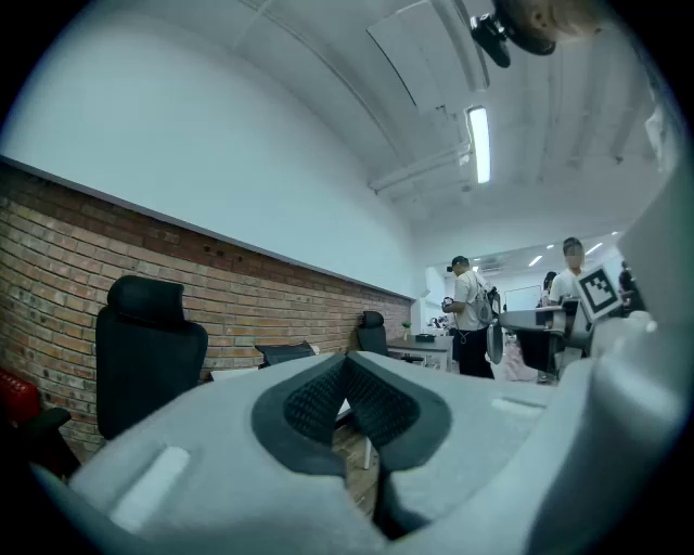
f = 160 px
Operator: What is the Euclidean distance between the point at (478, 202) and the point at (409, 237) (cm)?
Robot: 163.0 centimetres
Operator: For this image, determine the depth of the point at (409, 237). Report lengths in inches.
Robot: 122.4 inches
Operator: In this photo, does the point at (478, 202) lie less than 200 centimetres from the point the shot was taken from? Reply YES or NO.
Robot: NO
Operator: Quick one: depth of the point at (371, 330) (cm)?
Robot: 160.4 centimetres
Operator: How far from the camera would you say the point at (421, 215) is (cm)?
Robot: 305.3 centimetres
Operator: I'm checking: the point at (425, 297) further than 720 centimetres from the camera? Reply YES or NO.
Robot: NO
